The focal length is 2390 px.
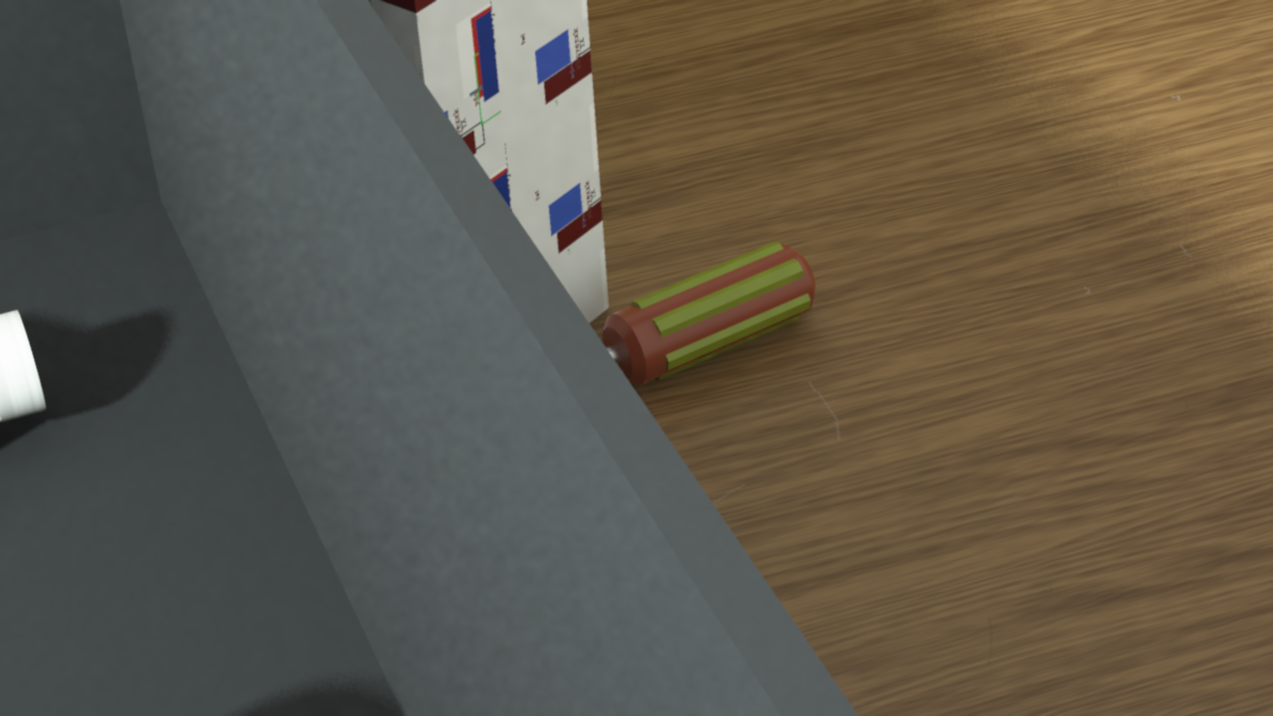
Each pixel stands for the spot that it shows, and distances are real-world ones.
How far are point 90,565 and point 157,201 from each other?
182 millimetres

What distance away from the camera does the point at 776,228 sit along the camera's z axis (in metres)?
0.779

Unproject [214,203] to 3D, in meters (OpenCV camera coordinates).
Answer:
(-0.120, -0.044, 0.681)

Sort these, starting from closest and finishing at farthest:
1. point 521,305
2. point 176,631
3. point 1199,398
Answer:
point 521,305 < point 176,631 < point 1199,398

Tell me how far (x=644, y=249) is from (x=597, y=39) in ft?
0.453

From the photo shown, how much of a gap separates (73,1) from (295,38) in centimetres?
28.8

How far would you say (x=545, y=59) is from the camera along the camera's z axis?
0.675 meters

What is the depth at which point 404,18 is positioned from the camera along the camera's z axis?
24.68 inches

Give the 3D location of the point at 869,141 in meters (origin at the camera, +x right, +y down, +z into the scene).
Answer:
(0.080, -0.074, 0.818)

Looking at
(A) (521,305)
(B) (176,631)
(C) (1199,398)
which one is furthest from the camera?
(C) (1199,398)

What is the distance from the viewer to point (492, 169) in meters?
0.673

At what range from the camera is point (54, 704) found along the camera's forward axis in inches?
24.33

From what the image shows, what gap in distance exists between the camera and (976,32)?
87.3cm

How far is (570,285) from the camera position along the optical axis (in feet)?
2.381

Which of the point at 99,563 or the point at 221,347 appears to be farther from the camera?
the point at 221,347

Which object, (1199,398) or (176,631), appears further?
(1199,398)

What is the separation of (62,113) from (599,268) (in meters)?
0.186

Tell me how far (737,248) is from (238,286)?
0.172 meters

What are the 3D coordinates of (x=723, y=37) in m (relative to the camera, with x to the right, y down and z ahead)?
(0.032, -0.118, 0.879)

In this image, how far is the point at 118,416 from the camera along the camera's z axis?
71.3 centimetres

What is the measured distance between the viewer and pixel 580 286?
2.396 feet

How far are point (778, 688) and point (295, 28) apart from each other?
0.229 meters

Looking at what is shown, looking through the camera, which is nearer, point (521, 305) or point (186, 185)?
point (521, 305)
